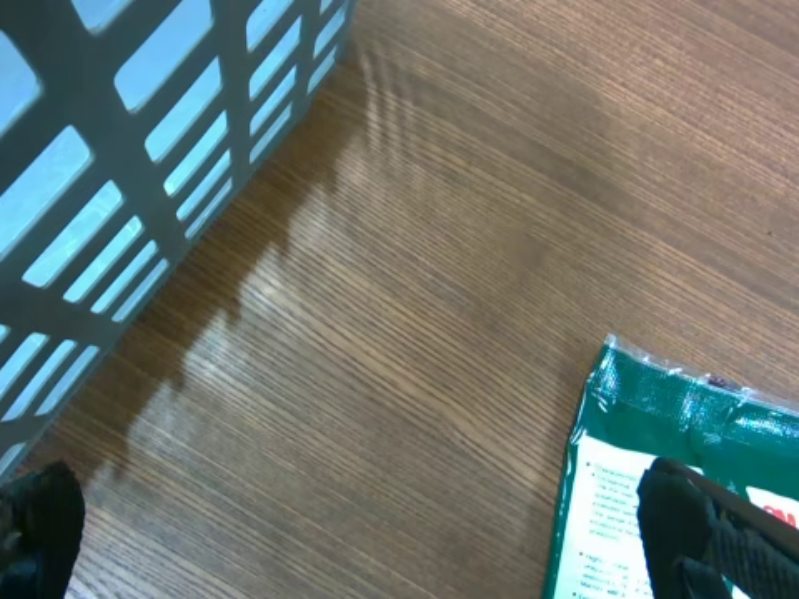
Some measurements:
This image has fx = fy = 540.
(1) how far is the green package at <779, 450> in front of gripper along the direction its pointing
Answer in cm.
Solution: 11.5
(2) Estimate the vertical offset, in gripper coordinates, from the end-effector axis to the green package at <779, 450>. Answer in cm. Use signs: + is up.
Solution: -9.3
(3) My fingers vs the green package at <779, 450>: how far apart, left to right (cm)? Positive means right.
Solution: +18.6
